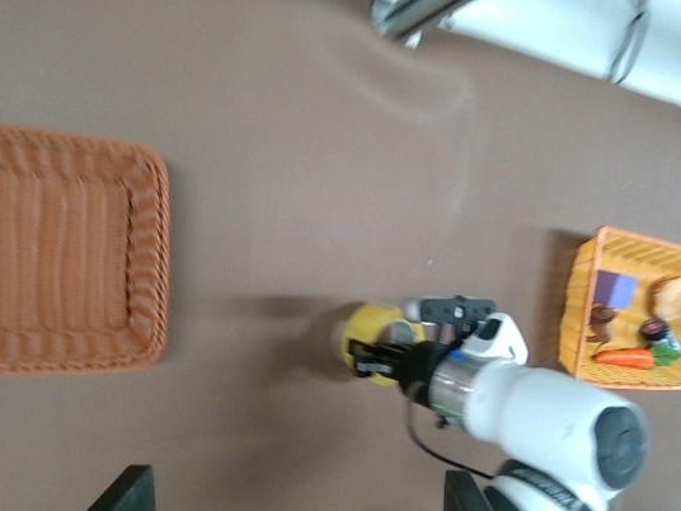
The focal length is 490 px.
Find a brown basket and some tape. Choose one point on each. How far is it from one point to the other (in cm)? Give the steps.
Brown basket: pixel (46, 223), depth ≈ 53.8 cm
Tape: pixel (371, 320), depth ≈ 65.6 cm
Gap in the image plane ≈ 38.3 cm
Depth gap = 65.6 - 53.8 = 11.8 cm
Straight-line distance = sqrt(gap in the image plane^2 + depth gap^2) = sqrt(38.3^2 + 11.8^2) = 40.1 cm
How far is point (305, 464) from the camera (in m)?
0.72
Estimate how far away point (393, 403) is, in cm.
77.6
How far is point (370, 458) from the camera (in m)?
0.77
